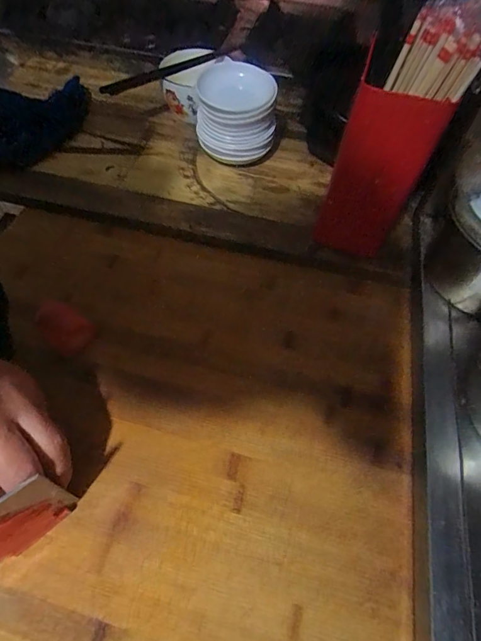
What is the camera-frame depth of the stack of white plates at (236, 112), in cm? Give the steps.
Edges: (236, 61), (236, 166)
Physical size parallel to the image plane: about 12.9 cm
Size in the image = 166 - 61 = 105 px
Focal length: about 380 px
Distance from the camera = focal length * physical size / size in the image = 380 * 12.9 / 105 = 46.7 cm
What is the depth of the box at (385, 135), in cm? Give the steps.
Edges: (373, 42), (314, 238)
Physical size parallel to the image plane: about 19.4 cm
Size in the image = sqrt((373 - 314)^2 + (238 - 42)^2) = 205 px
Distance from the camera = focal length * physical size / size in the image = 380 * 19.4 / 205 = 36.0 cm
